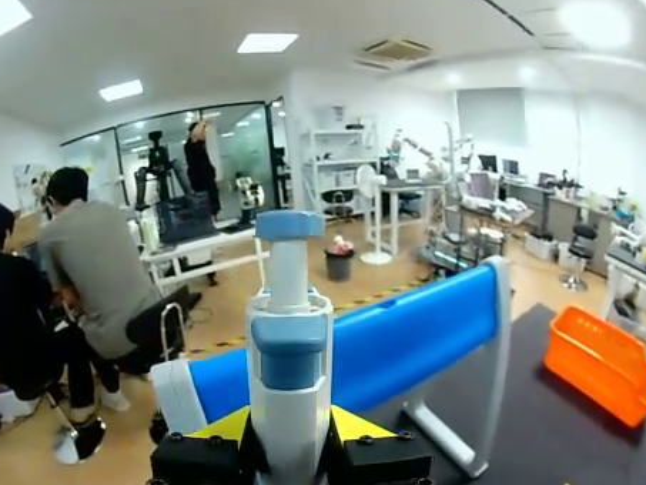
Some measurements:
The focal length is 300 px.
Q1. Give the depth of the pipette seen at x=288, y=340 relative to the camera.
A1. From the lens, the pipette seen at x=288, y=340 is about 7.2 cm away.

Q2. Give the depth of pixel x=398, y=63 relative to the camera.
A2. From the lens, pixel x=398, y=63 is about 402.5 cm away.

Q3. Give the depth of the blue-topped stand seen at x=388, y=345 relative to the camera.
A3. From the lens, the blue-topped stand seen at x=388, y=345 is about 19.1 cm away.

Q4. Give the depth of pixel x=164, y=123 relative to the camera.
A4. From the lens, pixel x=164, y=123 is about 465.1 cm away.

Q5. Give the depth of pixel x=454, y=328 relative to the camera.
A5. From the lens, pixel x=454, y=328 is about 22.2 cm away.

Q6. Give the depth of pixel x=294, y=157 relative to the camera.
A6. From the lens, pixel x=294, y=157 is about 474.3 cm away.

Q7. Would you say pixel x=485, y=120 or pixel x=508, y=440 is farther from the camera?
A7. For pixel x=485, y=120 versus pixel x=508, y=440, the deeper object is pixel x=485, y=120.

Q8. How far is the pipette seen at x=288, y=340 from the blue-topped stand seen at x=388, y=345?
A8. The blue-topped stand seen at x=388, y=345 lies at a distance from the pipette seen at x=288, y=340 of about 13.7 cm.

